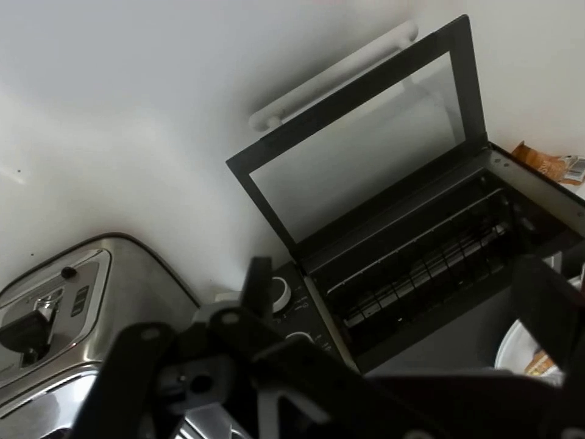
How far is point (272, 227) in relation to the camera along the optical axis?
509 mm

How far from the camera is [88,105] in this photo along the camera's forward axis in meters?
0.42

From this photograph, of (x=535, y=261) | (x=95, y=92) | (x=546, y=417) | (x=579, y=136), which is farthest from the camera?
(x=579, y=136)

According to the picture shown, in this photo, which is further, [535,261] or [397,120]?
[397,120]

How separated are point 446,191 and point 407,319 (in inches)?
6.53

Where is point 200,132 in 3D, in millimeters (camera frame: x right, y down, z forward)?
(-93, -89, 460)

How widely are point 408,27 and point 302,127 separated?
146mm

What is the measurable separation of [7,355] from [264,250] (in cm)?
27.8

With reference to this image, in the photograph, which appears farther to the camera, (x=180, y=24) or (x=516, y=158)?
(x=516, y=158)

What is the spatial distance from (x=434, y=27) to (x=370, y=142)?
5.40 inches

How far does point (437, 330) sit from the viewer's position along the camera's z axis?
41.7 centimetres

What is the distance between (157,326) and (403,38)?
16.43 inches

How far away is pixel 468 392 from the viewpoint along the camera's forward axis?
0.09 metres

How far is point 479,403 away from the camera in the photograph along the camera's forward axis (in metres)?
0.09

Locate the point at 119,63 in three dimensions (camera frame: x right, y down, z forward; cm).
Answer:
(-15.6, -14.1, 41.3)

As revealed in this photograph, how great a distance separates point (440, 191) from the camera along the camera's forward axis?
54.2 cm

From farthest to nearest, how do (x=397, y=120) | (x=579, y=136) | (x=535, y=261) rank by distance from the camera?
(x=579, y=136) → (x=397, y=120) → (x=535, y=261)

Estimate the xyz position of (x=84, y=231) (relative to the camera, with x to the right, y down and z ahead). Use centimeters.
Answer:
(-22.0, 1.3, 48.3)

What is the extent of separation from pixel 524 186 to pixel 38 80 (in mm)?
494

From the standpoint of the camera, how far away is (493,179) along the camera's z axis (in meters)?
0.53

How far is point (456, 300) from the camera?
0.43 meters

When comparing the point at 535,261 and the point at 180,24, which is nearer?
the point at 535,261

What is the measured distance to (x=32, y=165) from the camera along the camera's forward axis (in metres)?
0.44
